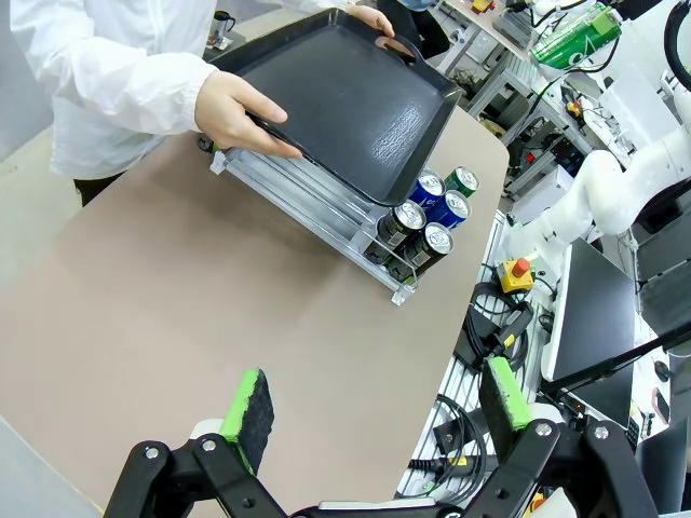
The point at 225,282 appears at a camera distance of 20.5 inches.
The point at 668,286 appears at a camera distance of 111.3 inches.
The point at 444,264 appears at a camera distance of 28.1 inches.
